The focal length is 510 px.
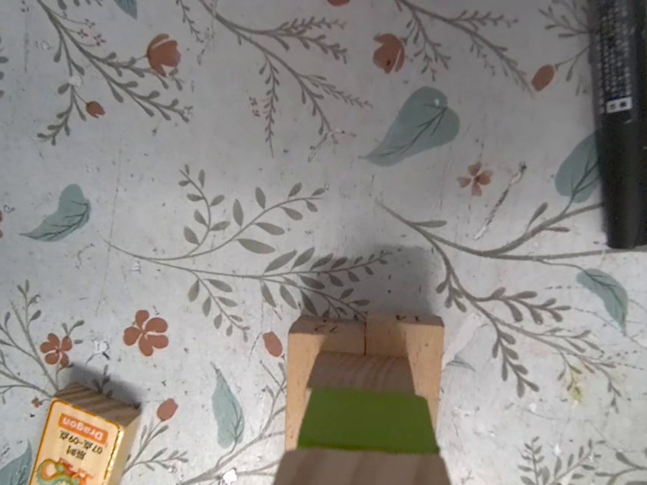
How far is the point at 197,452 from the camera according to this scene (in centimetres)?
20.0

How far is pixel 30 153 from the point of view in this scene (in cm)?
19.6

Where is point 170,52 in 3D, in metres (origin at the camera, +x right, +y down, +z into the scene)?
(-0.052, -0.060, 0.186)

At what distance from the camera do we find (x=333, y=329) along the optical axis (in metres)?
0.165

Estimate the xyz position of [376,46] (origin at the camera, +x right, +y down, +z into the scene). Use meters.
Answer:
(0.018, -0.061, 0.178)

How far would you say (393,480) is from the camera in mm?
79

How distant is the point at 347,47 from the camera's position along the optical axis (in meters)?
0.179

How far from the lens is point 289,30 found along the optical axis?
0.594 feet

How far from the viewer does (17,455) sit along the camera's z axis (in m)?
0.209

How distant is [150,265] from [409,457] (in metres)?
0.138

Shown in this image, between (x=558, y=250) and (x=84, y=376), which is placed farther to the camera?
(x=84, y=376)

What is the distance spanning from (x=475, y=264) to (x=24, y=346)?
17.3 cm

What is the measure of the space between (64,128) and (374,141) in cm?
11.0

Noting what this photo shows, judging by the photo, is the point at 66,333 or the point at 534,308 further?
the point at 66,333

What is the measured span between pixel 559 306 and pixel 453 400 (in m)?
0.051

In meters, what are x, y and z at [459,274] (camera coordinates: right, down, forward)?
(0.049, 0.011, 0.182)

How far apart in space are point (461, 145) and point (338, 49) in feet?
0.169

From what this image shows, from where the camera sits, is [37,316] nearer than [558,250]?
No

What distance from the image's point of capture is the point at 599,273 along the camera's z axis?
0.578 ft

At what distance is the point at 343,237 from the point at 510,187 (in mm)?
61

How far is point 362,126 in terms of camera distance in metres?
0.181
